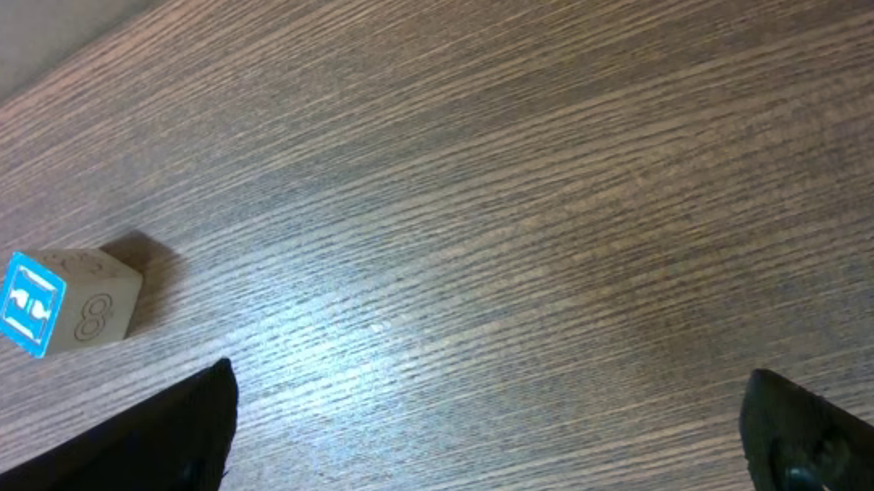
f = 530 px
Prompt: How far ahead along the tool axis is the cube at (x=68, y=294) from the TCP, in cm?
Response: 8 centimetres along the approach axis.

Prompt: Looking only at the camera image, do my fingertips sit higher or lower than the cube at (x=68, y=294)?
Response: In the camera image, the fingertips appear lower than the cube at (x=68, y=294).

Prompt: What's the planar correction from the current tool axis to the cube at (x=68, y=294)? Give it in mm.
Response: Go 144 millimetres left and 32 millimetres down.

